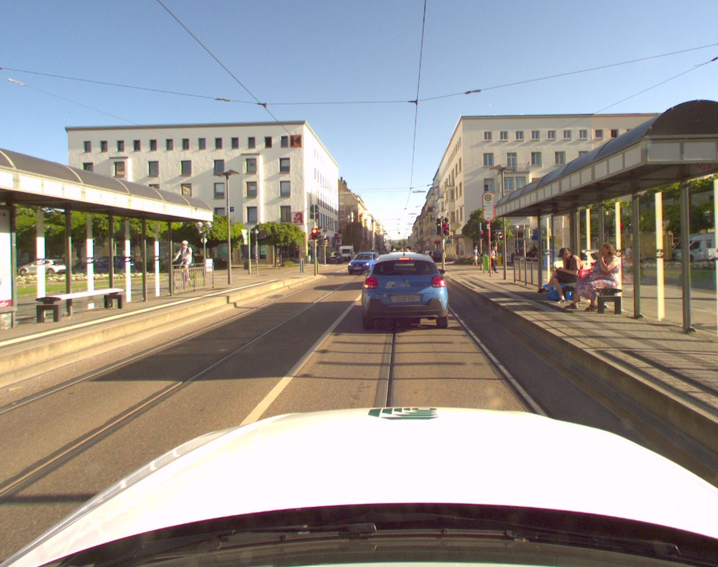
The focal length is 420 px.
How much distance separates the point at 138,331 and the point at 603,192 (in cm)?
884

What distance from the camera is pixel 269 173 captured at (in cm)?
5319

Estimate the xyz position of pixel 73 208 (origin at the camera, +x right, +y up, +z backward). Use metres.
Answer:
(-6.08, 1.62, -9.49)

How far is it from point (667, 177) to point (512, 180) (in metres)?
47.3

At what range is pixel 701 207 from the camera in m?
37.3

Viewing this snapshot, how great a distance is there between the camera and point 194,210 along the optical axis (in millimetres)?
11994

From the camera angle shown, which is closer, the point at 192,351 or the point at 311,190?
the point at 192,351

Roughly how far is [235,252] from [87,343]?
48729mm

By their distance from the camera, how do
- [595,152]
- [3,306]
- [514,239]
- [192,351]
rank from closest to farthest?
[595,152] → [192,351] → [3,306] → [514,239]

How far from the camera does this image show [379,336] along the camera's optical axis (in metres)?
7.81

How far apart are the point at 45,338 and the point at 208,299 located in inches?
201

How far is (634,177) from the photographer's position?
6.91 meters

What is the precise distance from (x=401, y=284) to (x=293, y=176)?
47.8m

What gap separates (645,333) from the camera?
5505mm

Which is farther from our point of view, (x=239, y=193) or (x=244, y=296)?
(x=239, y=193)

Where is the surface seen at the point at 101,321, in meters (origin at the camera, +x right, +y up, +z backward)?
(-4.79, -0.66, -8.45)

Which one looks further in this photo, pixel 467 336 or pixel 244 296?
pixel 244 296

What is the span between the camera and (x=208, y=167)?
53.8 metres

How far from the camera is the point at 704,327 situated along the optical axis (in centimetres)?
597

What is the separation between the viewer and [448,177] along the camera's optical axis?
218 ft

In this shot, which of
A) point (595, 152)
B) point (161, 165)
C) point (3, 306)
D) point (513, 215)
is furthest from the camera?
point (161, 165)

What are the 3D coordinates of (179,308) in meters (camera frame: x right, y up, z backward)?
(-3.98, -0.53, -9.93)

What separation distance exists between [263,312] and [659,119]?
9.46 metres
